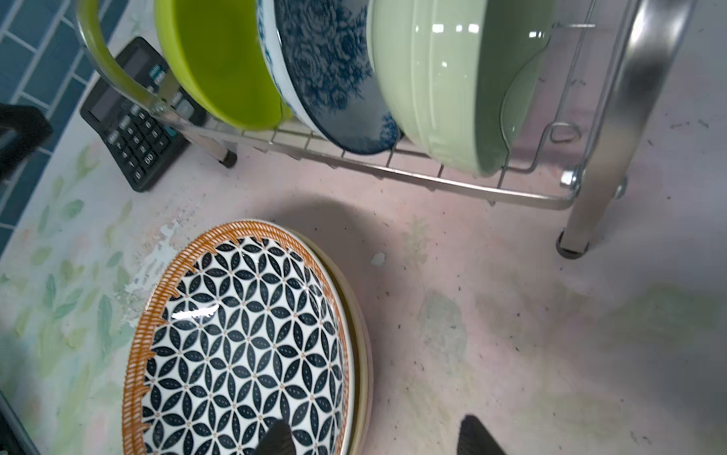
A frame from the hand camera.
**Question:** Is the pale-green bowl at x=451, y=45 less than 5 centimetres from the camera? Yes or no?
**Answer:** no

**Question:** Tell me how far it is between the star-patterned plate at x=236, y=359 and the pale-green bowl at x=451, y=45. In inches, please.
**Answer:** around 9.6 inches

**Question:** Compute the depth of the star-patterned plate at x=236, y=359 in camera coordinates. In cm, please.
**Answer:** around 25.4 centimetres

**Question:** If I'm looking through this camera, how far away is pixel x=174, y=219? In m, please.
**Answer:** around 0.359 metres

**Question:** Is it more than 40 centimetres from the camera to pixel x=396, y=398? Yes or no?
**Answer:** no

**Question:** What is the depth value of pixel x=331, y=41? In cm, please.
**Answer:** around 20.7 centimetres

